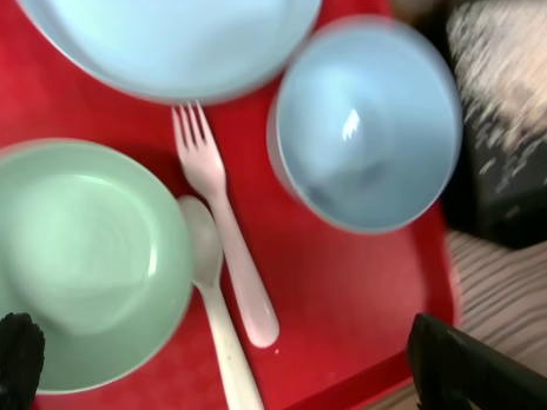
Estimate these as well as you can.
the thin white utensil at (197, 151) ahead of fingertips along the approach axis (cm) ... 15.6
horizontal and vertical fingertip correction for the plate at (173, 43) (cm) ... 3.1 left; 5.6 up
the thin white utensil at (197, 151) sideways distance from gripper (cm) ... 1.7 left
